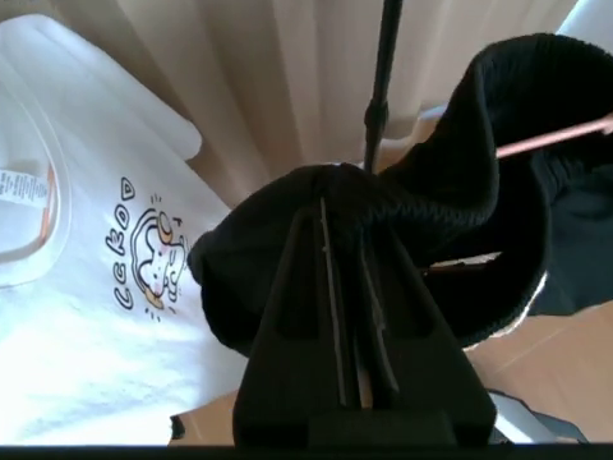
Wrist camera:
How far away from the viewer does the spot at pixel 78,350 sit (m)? approximately 0.412m
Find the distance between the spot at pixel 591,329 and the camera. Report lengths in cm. approximately 125.8cm
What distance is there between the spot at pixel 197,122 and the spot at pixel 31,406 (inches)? approximately 24.2in
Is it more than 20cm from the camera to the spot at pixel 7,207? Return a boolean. true
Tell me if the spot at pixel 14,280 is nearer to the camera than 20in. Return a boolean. true
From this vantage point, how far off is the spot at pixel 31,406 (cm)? approximately 35.2cm
